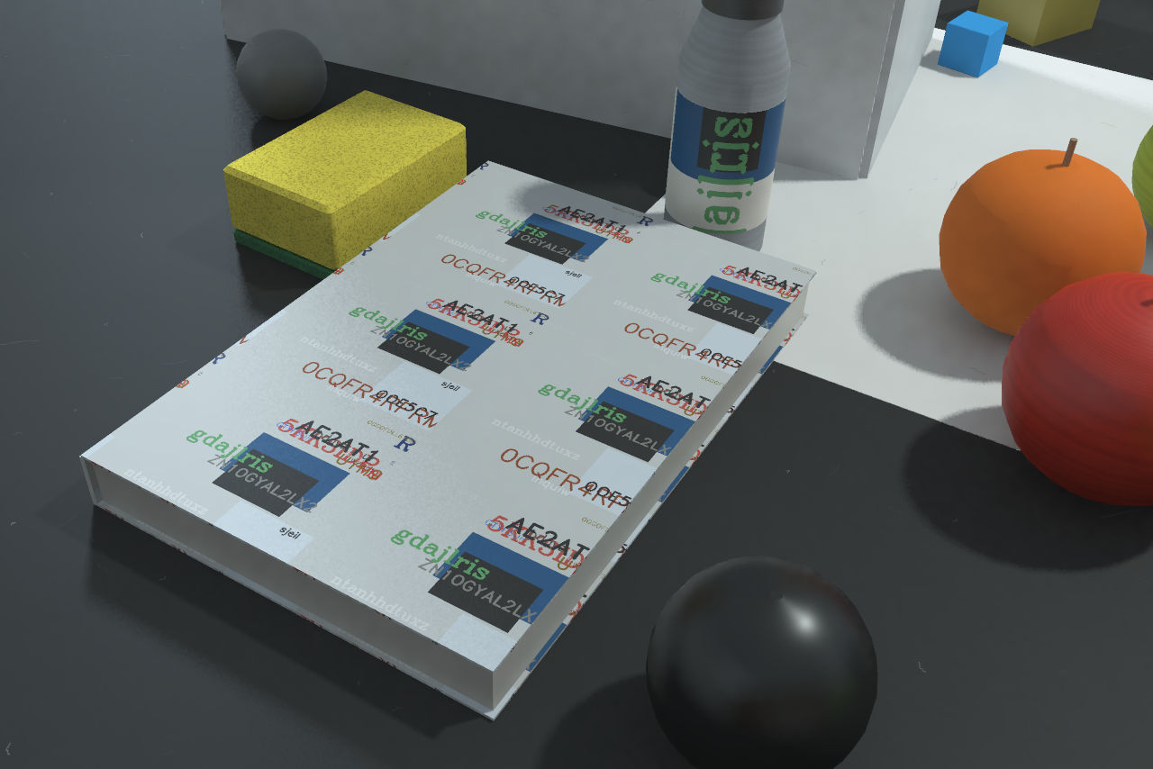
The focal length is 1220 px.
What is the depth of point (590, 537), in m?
0.34
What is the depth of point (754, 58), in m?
0.44
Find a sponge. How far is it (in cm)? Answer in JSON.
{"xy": [342, 181], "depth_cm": 46.6}
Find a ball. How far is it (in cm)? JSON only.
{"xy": [281, 74], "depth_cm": 54.8}
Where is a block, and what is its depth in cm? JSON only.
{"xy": [972, 43], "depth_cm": 63.4}
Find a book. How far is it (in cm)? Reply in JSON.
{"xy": [459, 424], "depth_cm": 38.0}
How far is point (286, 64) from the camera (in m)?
0.55
